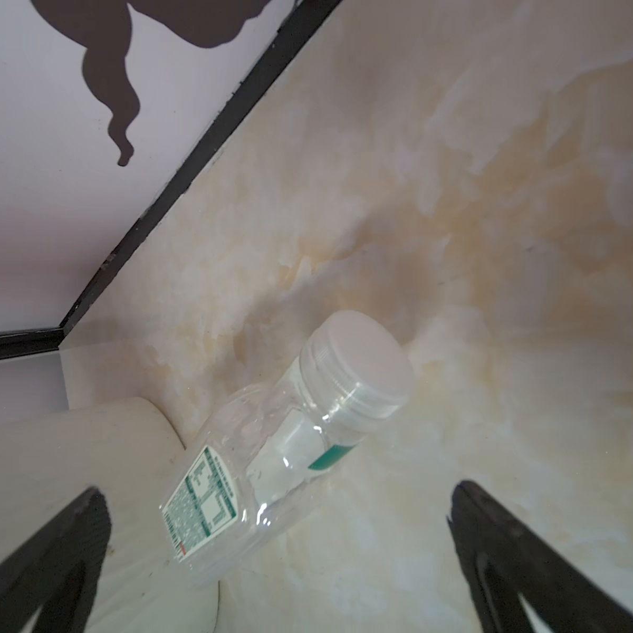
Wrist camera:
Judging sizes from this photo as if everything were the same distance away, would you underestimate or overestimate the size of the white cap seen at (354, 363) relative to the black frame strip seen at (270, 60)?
Overestimate
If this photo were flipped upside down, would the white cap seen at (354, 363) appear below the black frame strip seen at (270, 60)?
No
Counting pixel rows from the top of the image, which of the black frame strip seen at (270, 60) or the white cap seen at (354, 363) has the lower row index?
The black frame strip
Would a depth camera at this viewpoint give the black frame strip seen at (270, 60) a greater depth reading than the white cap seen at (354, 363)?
Yes
